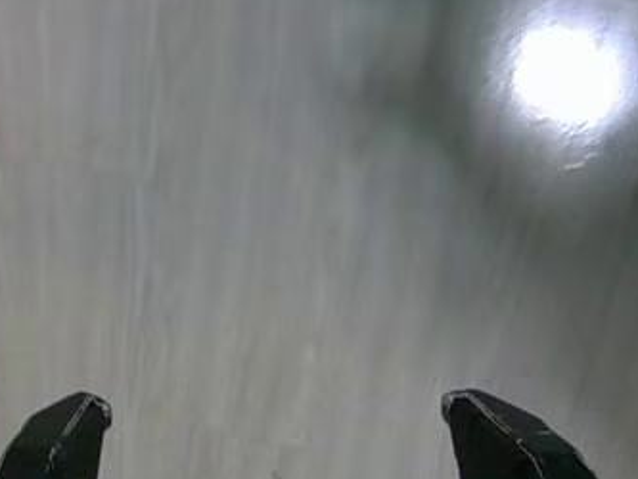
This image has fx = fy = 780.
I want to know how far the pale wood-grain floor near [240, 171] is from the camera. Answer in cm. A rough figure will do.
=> Depth: 65 cm.
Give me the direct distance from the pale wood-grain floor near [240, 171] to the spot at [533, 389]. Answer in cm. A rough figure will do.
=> The distance is about 29 cm.
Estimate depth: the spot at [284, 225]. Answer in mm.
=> Close to 650 mm.
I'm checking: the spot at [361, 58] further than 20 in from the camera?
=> yes
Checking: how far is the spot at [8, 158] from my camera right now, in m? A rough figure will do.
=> Its depth is about 0.70 m.
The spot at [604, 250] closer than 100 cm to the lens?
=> yes
